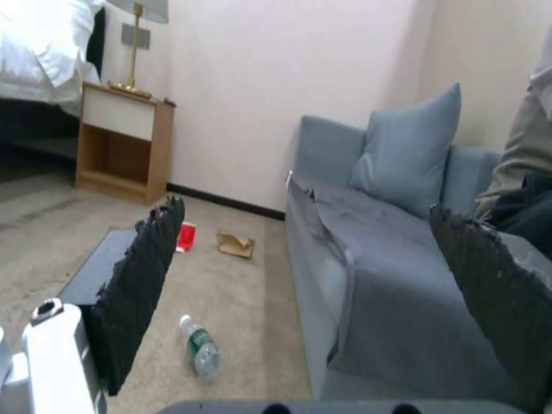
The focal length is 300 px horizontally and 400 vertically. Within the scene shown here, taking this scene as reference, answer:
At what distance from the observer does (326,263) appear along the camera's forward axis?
0.674 meters

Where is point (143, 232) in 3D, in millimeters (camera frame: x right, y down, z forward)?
(-38, 6, 85)

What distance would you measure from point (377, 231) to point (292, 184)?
75.9cm

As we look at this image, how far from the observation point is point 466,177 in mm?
1238

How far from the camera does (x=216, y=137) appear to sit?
2.033m

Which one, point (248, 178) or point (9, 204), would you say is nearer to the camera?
point (9, 204)

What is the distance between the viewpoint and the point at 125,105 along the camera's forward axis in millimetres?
1593

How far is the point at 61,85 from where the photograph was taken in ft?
4.509

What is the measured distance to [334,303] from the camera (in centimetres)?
60.1

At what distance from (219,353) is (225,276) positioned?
404 mm

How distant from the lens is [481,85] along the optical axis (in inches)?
57.17

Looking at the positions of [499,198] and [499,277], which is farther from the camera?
[499,198]

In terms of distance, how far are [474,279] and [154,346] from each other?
0.797 m

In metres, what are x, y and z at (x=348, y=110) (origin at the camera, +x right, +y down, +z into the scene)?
(0.503, -0.501, 2.040)

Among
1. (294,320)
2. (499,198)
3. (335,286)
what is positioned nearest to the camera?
(335,286)

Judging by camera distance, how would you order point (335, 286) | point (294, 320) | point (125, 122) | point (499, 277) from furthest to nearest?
point (125, 122), point (294, 320), point (335, 286), point (499, 277)

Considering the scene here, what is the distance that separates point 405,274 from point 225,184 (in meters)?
1.629

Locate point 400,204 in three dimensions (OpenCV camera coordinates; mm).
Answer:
(620, -7, 1449)

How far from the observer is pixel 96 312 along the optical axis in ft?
0.211

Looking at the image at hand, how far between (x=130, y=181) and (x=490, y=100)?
1939 mm

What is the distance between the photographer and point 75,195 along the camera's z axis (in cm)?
154.6

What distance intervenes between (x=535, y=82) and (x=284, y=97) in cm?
145.9

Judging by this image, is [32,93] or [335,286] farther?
[32,93]
